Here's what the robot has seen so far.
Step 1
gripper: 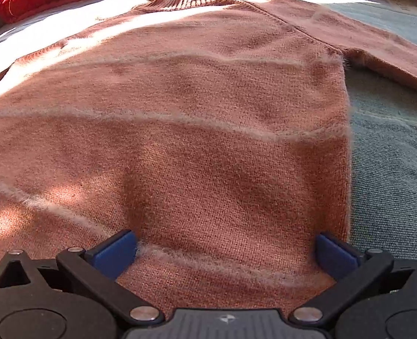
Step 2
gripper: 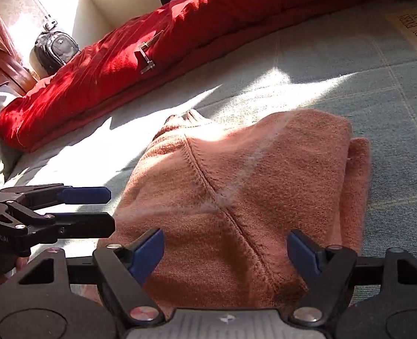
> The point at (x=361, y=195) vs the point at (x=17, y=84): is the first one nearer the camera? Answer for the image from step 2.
yes
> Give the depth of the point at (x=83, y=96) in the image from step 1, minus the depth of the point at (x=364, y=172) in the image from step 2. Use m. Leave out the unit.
0.041
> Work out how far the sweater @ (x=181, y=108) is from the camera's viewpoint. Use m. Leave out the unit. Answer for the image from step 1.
0.198
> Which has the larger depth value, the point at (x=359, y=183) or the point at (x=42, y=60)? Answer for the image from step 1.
point at (x=42, y=60)
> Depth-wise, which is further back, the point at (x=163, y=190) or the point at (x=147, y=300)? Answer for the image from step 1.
point at (x=163, y=190)
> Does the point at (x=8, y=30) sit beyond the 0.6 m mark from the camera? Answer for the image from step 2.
yes
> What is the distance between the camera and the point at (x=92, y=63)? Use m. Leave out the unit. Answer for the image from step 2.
0.782
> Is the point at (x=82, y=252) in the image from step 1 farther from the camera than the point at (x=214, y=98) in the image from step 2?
no
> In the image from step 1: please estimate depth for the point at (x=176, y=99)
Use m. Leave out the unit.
0.207
